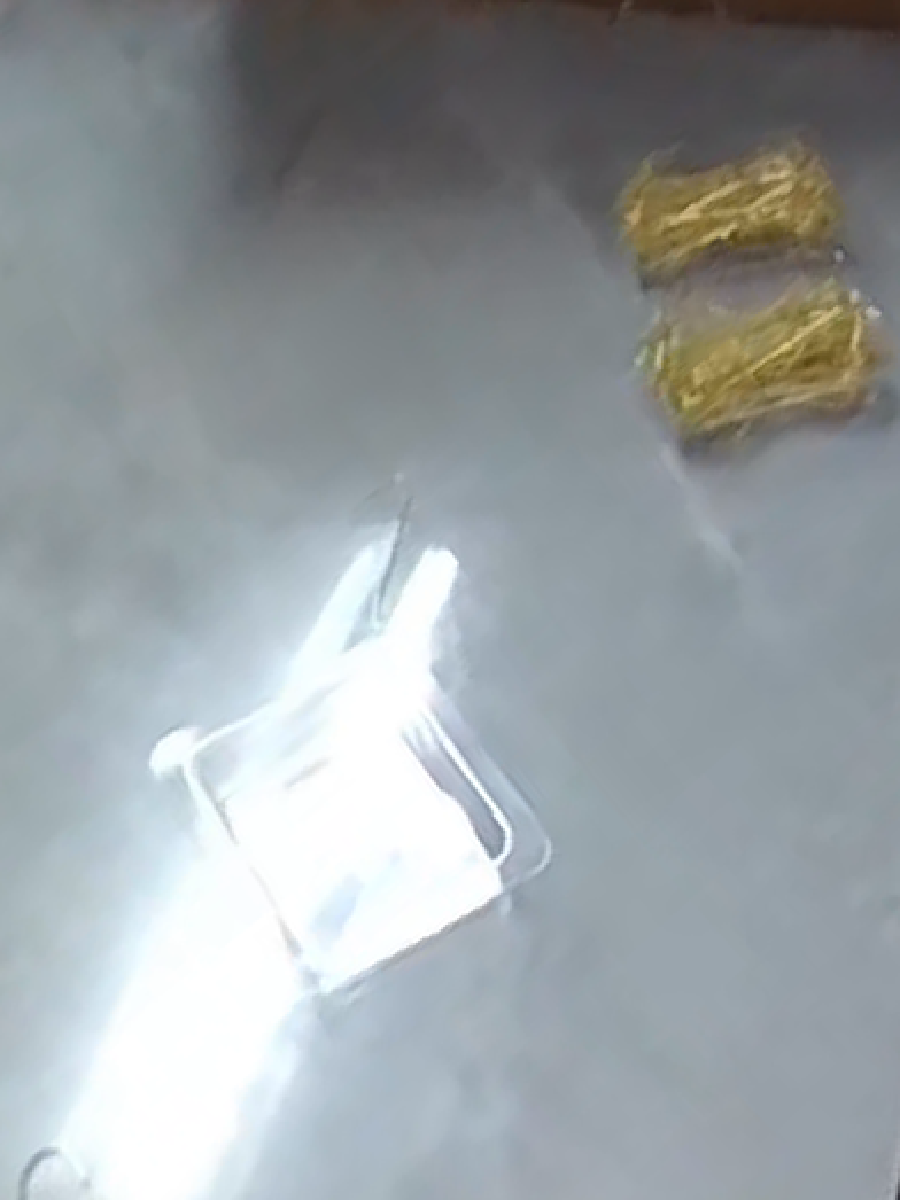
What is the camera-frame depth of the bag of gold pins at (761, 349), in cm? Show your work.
Edge pixels: (644, 382), (881, 328)
Physical span parallel to the image plane ≈ 7.6 cm
Apparent span = √((881 − 644)² + (382 − 328)²) = 243 px
Focal length ≈ 1740 px
Depth = focal length × physical span / apparent span = 1740 × 7.6 / 243 = 54.4 cm
